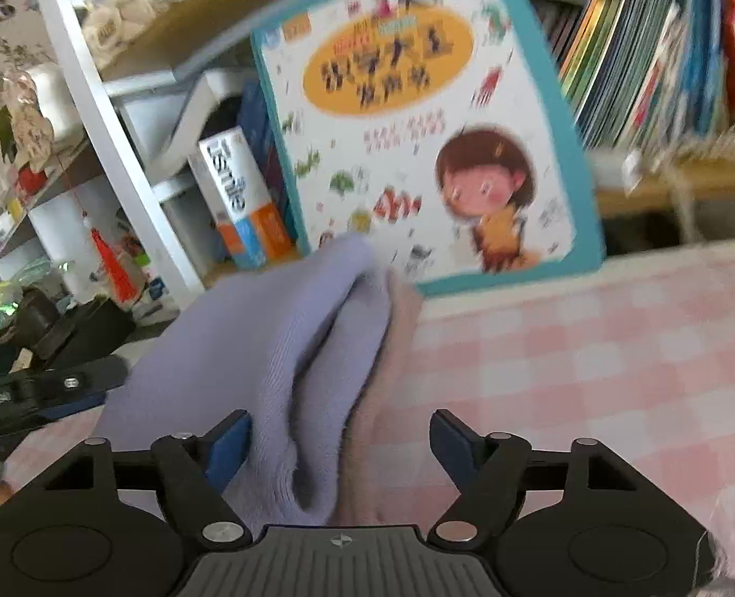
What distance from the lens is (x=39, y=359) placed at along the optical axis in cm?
41.9

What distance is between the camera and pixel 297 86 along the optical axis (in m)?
0.298

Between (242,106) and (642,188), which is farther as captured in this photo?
(242,106)

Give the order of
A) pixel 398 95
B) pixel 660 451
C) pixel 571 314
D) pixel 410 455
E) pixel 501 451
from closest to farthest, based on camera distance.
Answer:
1. pixel 501 451
2. pixel 660 451
3. pixel 410 455
4. pixel 571 314
5. pixel 398 95

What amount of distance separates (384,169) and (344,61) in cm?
9.8

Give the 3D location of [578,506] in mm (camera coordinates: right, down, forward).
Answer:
(39, 36, 56)

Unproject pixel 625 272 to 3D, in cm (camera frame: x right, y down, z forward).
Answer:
(17.5, -2.0, 22.8)

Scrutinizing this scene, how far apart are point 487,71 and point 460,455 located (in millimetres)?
255

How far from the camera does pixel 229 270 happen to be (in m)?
0.429

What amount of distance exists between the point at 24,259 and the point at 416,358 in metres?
1.097

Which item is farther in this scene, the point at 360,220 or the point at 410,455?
the point at 360,220

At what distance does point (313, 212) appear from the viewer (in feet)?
1.056

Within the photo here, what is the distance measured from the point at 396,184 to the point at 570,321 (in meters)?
0.157

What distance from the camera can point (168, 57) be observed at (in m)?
0.354

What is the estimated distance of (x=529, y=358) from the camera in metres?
0.199

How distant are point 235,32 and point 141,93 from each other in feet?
0.438

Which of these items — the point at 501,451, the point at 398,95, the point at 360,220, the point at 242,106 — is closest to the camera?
the point at 501,451

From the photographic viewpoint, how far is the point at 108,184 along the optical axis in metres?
0.710

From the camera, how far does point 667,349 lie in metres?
0.158

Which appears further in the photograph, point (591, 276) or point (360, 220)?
point (360, 220)

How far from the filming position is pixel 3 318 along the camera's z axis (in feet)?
1.311

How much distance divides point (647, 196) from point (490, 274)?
0.142 meters

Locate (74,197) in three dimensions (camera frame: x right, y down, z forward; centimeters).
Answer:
(-59.0, -21.8, 62.8)
